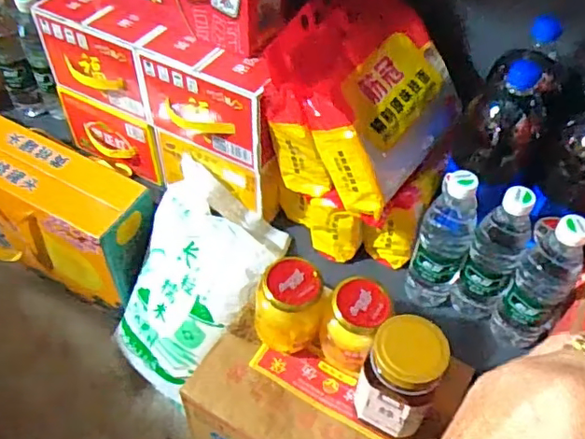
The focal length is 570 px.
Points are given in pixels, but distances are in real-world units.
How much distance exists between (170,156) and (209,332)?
28.3 cm

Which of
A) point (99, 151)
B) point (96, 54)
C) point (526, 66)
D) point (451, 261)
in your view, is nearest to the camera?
point (526, 66)

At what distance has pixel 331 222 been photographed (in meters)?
0.82

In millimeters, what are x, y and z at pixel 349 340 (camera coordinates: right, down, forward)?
(67, 142, 663)

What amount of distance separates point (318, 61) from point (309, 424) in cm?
44.3

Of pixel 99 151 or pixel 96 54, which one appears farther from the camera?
pixel 99 151

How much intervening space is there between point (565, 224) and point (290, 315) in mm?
323

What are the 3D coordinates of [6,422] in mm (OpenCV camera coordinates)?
(-464, 329, 915)

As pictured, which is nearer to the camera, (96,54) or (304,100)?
(304,100)

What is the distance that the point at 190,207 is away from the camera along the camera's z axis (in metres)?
0.87

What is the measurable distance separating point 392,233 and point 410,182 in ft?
0.27

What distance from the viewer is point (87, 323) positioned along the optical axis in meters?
1.05

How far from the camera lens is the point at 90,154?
3.212 feet

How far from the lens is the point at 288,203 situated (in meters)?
0.90

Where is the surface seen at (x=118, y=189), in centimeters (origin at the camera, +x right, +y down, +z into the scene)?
(-28.3, -4.9, 91.5)

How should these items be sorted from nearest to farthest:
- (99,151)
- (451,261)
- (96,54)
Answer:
(451,261), (96,54), (99,151)

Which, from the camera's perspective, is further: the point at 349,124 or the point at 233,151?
the point at 233,151

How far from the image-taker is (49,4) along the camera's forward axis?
2.825 feet

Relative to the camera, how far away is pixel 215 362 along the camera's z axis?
709 millimetres

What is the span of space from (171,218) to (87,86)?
0.826 ft

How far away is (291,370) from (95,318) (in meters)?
0.50

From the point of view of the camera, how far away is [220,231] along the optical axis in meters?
0.83

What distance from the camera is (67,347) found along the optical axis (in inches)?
40.13
